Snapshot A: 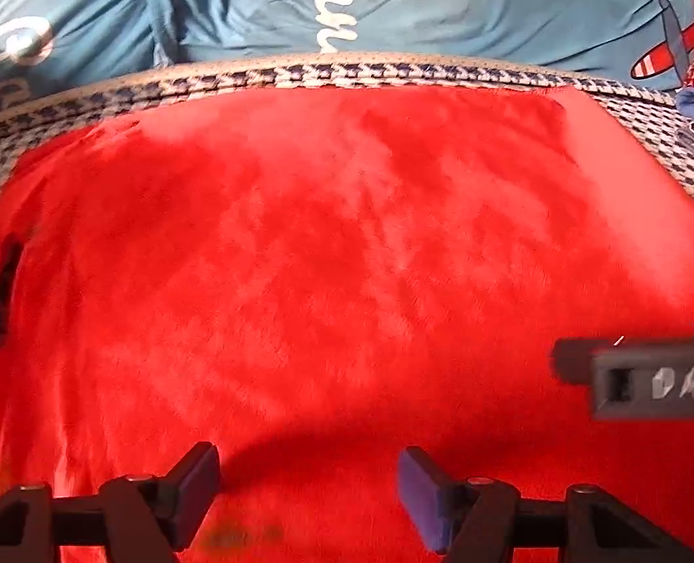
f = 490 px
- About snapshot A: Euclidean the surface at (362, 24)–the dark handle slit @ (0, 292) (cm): 39.0
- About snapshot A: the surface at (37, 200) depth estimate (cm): 23.8
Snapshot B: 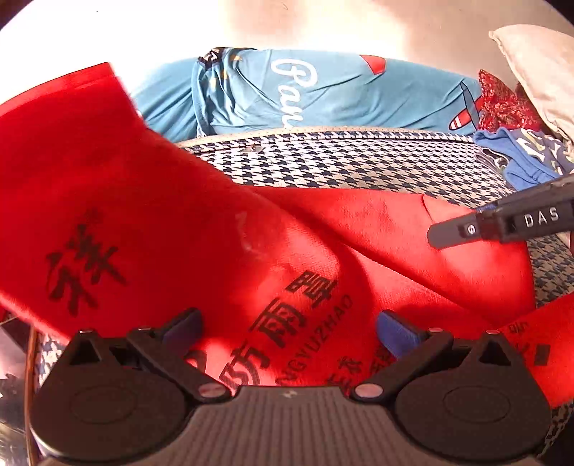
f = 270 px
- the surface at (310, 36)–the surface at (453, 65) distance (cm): 44.5
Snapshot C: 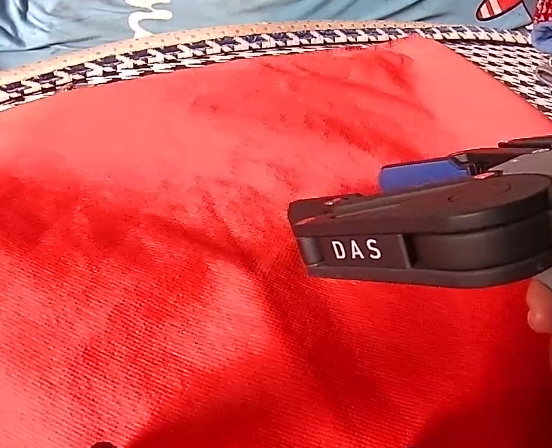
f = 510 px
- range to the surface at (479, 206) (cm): 11.6
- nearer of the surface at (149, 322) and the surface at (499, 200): surface at (499, 200)
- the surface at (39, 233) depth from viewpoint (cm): 21.6
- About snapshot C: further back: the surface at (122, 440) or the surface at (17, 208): surface at (17, 208)
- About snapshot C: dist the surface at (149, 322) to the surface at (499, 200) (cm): 13.5
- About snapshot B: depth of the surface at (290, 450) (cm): 4.2
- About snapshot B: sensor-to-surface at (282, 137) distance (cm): 42.7
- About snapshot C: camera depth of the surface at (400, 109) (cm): 33.4
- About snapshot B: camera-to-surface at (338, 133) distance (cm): 46.4
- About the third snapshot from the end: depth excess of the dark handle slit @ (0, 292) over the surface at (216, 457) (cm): 5.7
